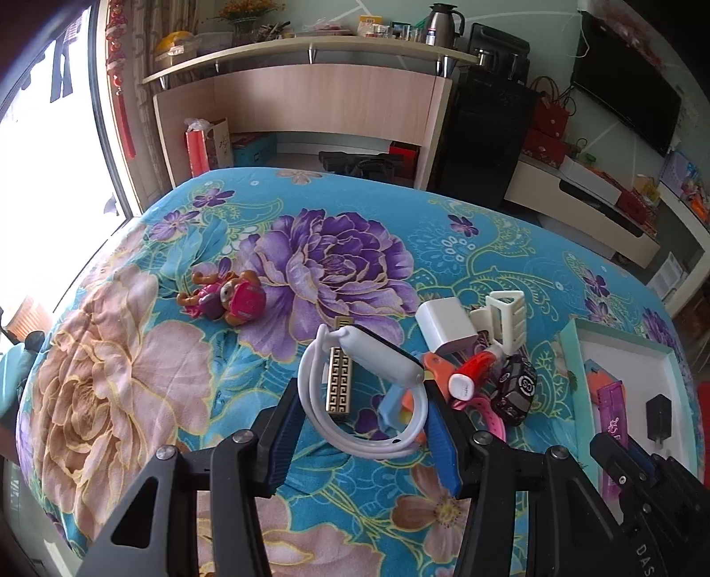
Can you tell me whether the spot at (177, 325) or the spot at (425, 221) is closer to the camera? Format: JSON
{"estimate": "spot at (177, 325)"}
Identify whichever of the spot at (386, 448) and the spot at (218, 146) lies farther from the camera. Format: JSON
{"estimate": "spot at (218, 146)"}
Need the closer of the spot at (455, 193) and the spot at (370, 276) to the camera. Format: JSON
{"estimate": "spot at (370, 276)"}
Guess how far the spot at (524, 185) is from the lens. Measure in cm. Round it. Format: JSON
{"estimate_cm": 105}
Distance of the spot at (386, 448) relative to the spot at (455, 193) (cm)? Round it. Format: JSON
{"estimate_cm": 133}
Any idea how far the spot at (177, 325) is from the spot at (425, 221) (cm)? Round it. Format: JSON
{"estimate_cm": 31}
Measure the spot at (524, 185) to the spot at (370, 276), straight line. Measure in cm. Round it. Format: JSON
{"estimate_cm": 126}
